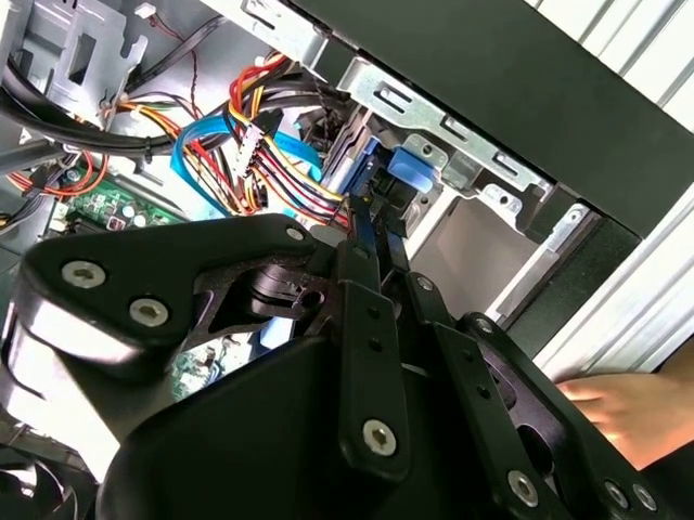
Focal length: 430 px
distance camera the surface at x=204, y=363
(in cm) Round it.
37cm.
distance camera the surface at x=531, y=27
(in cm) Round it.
13cm.
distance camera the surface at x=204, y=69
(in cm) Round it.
29cm.
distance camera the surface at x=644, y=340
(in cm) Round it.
39cm.
